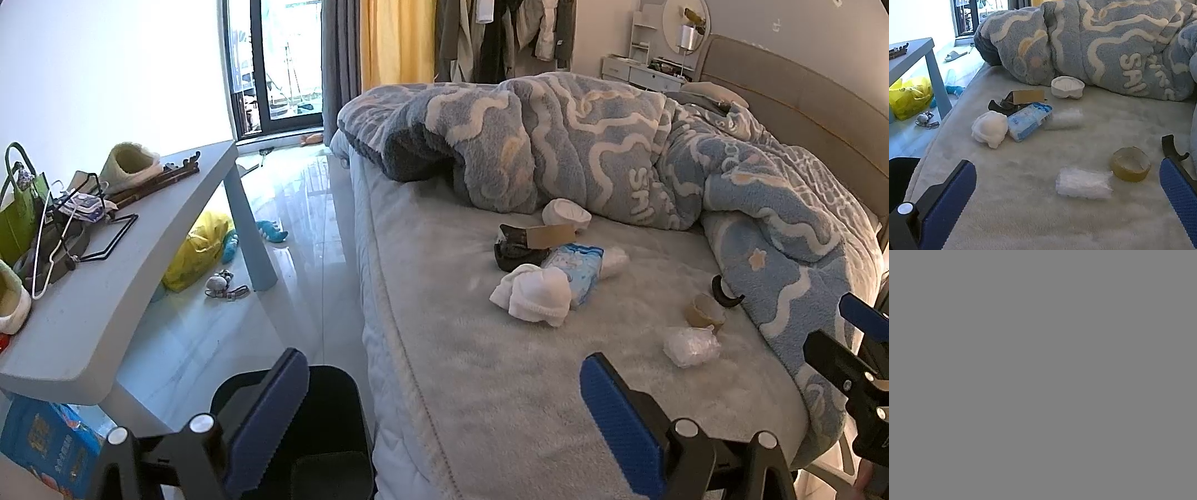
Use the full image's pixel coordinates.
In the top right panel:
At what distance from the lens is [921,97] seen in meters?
1.247

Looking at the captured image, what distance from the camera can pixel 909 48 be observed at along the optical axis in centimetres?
82.1

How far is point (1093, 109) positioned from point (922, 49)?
0.781 metres

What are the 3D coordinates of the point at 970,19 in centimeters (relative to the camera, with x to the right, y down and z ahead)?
(-87.0, -119.5, 235.3)

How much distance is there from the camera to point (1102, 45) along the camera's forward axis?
0.437 metres

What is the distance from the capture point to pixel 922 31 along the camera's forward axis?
64.24 inches

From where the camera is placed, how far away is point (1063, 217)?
0.235 metres

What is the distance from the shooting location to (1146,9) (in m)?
0.445

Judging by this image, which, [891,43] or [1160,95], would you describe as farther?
[891,43]

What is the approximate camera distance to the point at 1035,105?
37.5 centimetres

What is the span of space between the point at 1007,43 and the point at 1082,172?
306 millimetres

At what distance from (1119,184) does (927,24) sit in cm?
206.5

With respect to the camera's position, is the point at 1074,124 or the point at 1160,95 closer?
the point at 1074,124

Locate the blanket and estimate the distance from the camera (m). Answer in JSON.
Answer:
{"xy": [1142, 50], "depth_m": 0.426}

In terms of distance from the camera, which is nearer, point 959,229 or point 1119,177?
point 959,229

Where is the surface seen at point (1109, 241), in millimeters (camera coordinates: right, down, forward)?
(64, 122, 205)

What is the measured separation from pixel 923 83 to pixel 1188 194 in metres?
1.507

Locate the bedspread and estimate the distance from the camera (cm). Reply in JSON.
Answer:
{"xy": [1031, 233], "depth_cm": 22.0}

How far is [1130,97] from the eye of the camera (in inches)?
17.62
